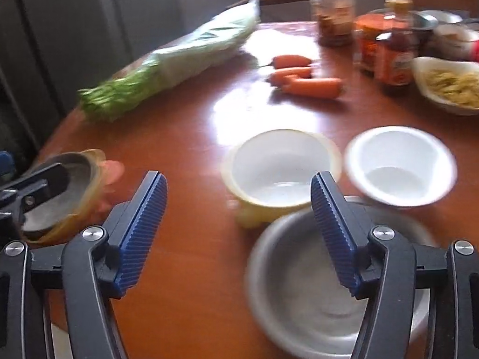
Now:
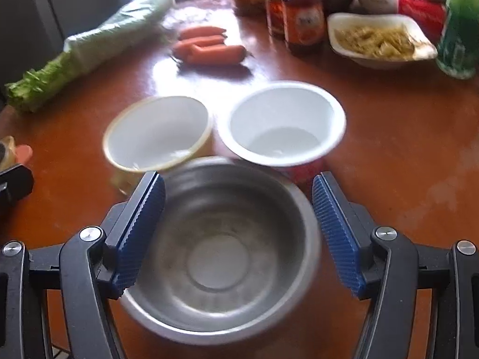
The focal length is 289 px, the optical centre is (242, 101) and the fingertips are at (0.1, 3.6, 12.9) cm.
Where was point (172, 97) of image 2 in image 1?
[287, 130]
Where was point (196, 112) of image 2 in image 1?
[312, 148]
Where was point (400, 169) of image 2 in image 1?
out of view
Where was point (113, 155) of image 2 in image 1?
[236, 183]
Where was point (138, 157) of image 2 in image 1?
[255, 187]
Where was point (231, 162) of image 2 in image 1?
[361, 201]
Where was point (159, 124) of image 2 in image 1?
[275, 156]
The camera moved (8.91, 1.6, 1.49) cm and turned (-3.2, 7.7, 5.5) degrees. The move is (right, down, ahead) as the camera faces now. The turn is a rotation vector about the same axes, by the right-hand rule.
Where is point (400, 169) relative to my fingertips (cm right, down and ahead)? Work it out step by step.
Match in image 1: out of view, so can't triangulate
Estimated depth ≈ 24.3 cm
Right of the camera ≈ 15.4 cm
Down from the camera ≈ 6.5 cm
From the fingertips = (right, down, depth) - fingertips = (15.4, 6.5, 24.3) - (0.1, 3.6, 12.9) = (15.3, 2.9, 11.4) cm
Between the fingers? no
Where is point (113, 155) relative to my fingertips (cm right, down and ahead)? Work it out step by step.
Match in image 1: (236, 183)
Lens distortion: too large to triangulate
Estimated depth ≈ 26.1 cm
Right of the camera ≈ -12.7 cm
Down from the camera ≈ 5.3 cm
From the fingertips = (right, down, depth) - fingertips = (-12.7, 5.3, 26.1) - (0.1, 3.6, 12.9) = (-12.8, 1.7, 13.2) cm
Between the fingers? no
